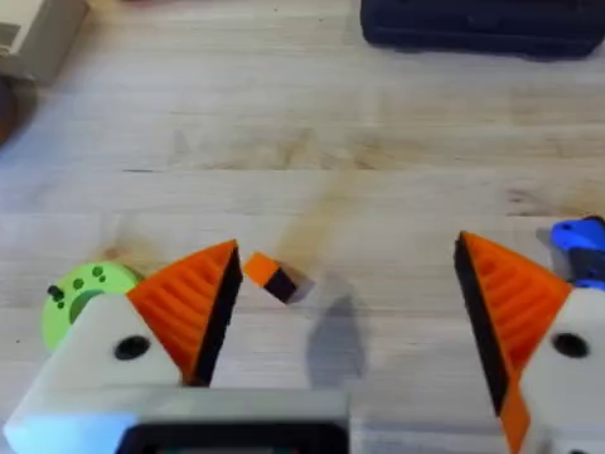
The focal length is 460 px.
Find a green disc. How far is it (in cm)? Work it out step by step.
Location: (97, 278)
Edges: (43, 324), (120, 264)
Apparent size = sqrt((120 - 43)^2 + (324 - 264)^2) = 98 px
Real size ≈ 8.0 cm
Distance = focal length * real size / apparent size = 460 * 8.0 / 98 = 37.6 cm
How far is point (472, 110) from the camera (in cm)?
45.1
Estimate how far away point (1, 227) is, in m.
0.445
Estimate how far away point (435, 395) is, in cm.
37.3
